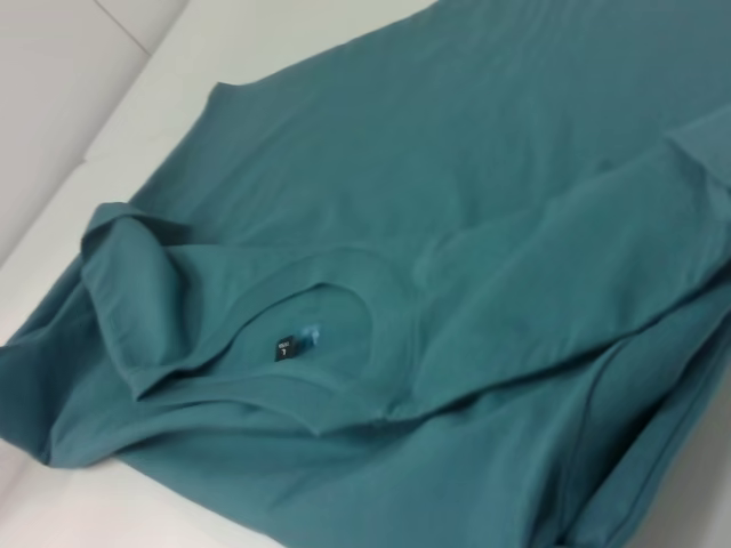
Which would the camera see as farther away: the shirt at (x=481, y=171) or the surface at (x=677, y=283)? The shirt at (x=481, y=171)
Give me the range from the camera to the surface at (x=384, y=192). Round it. Approximately 42 cm
Would the surface at (x=176, y=291) be more than 20 cm from the camera in this shot? Yes
How far is the surface at (x=183, y=283) from where the picture was taken? Round it. Approximately 48 cm
